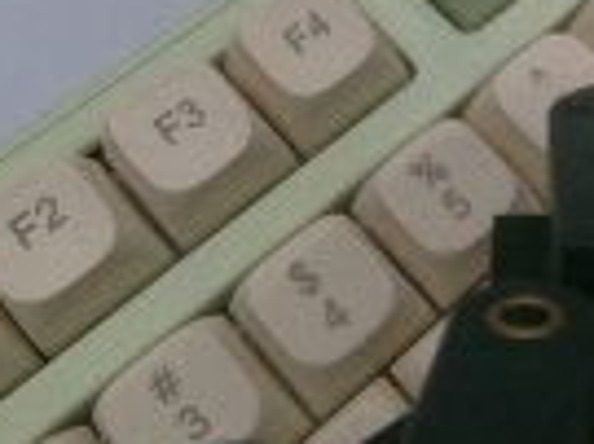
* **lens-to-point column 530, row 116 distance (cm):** 11.5
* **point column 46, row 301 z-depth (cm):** 11.8
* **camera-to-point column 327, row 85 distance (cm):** 12.1
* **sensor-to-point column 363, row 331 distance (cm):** 11.1
